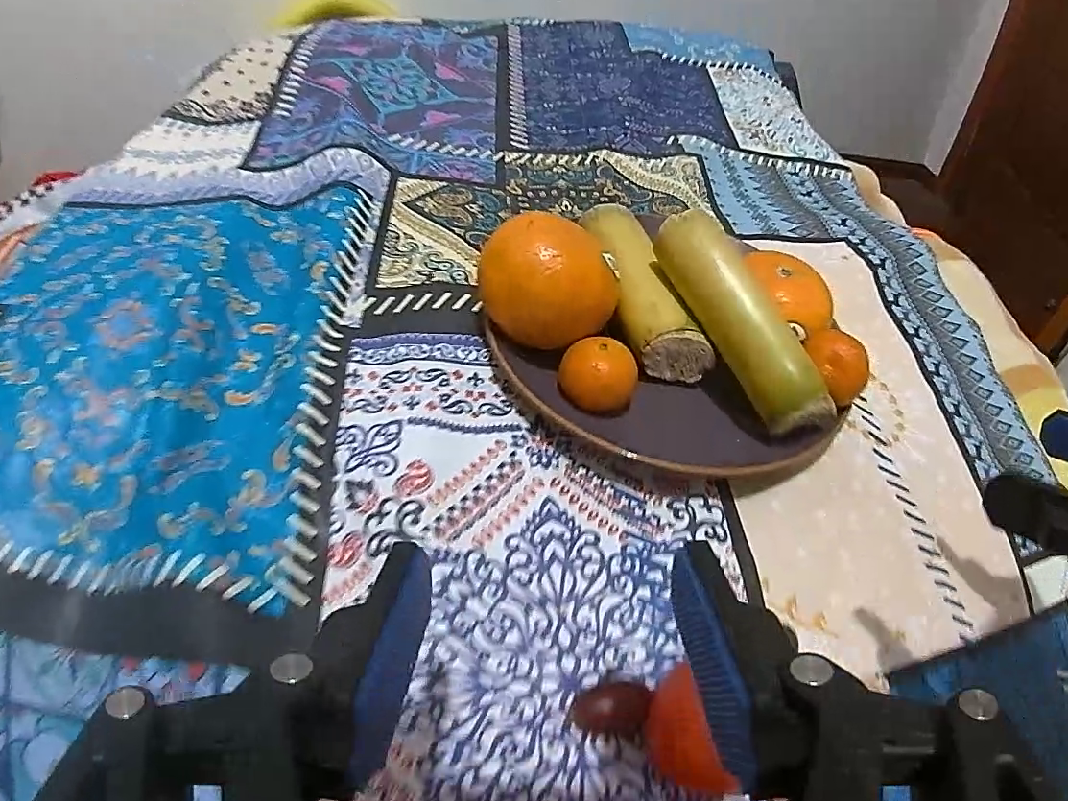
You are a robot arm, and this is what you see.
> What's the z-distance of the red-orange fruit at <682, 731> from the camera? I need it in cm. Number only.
15.4
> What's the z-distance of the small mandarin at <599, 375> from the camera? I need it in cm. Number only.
25.0
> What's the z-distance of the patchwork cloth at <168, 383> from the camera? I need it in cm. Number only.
22.6
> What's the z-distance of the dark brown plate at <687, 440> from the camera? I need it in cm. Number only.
25.7
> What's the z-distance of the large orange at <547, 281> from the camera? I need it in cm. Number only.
24.8
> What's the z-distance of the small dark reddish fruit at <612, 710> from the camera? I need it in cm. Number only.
17.6
